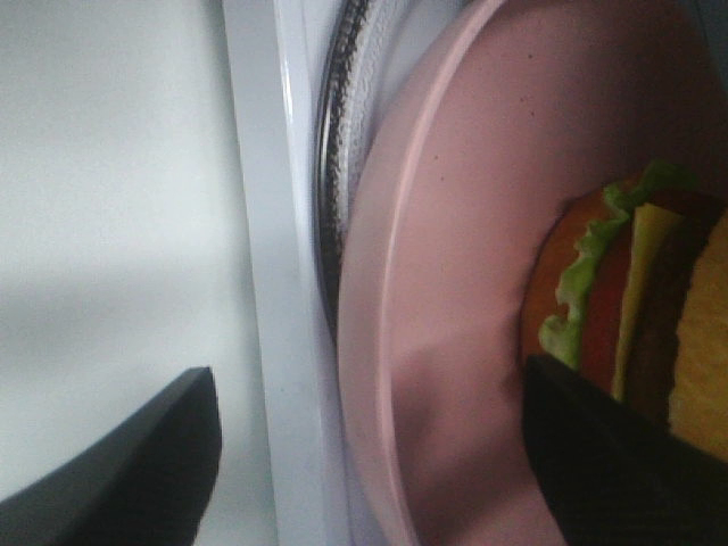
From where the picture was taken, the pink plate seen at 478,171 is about 17.6 cm away.
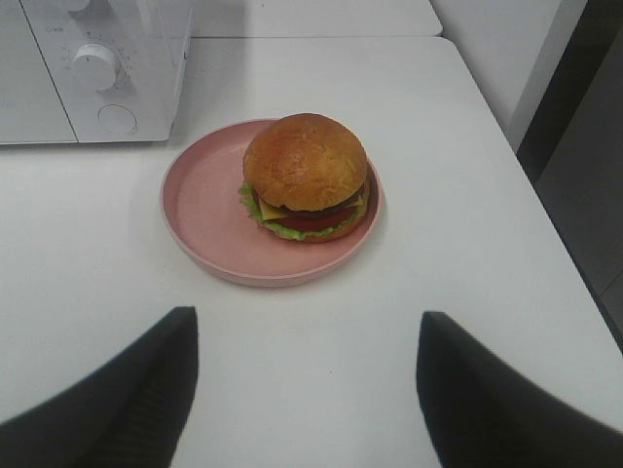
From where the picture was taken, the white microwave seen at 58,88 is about 45.3 cm away.
